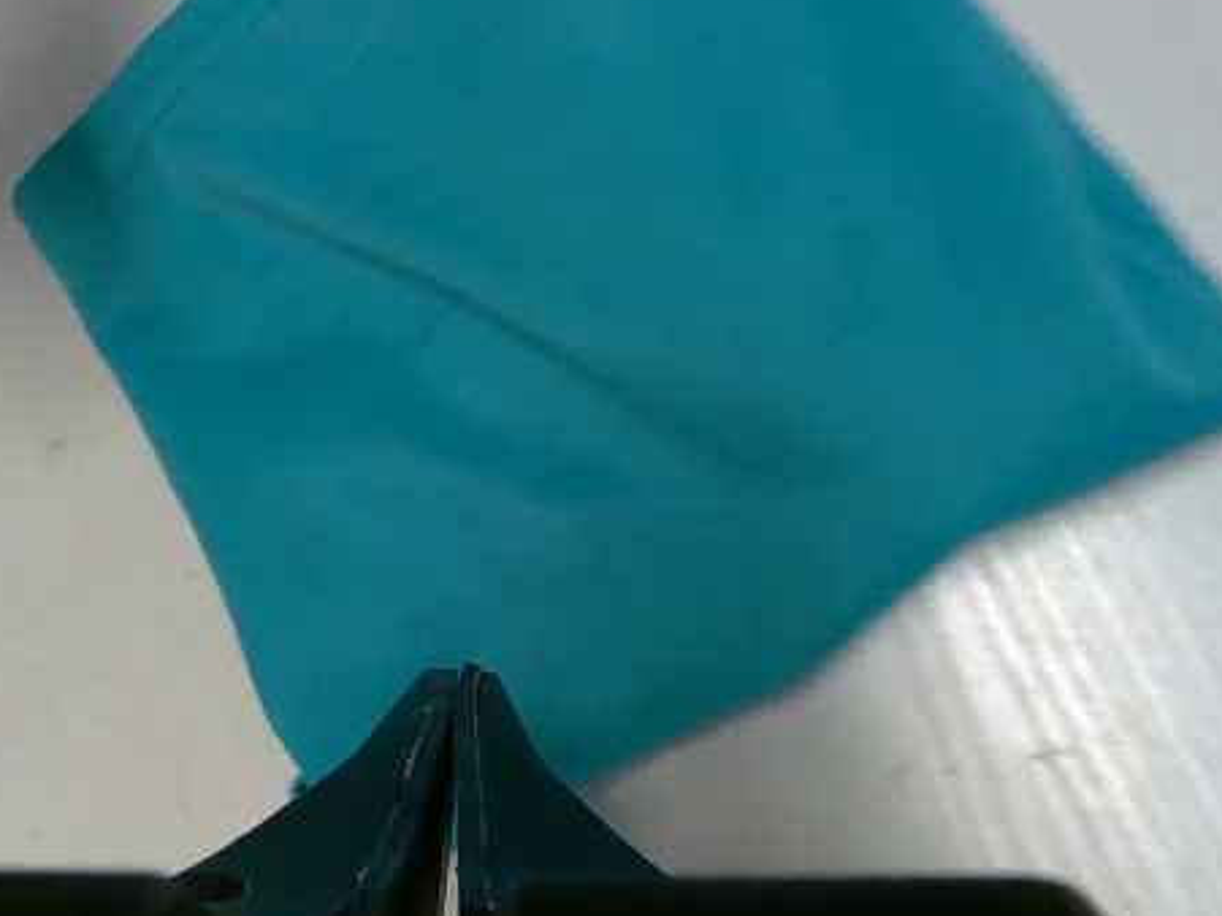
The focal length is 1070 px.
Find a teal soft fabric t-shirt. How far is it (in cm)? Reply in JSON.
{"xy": [583, 294], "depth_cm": 20.6}
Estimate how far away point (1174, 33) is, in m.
0.202
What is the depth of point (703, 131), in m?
0.199
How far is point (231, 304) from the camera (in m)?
0.239
